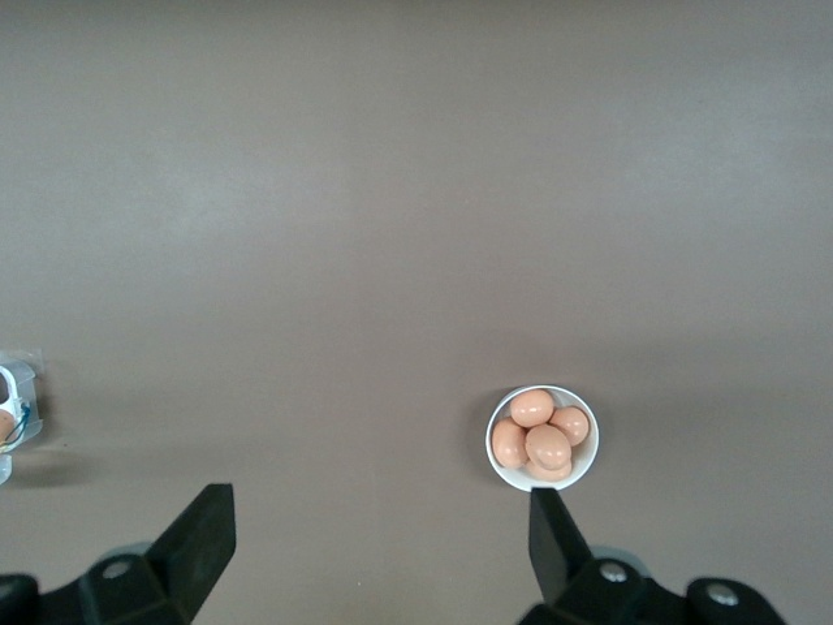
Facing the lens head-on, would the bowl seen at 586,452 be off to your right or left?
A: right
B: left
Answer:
B: left
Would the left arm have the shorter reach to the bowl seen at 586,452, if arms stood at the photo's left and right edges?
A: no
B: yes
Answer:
A: no
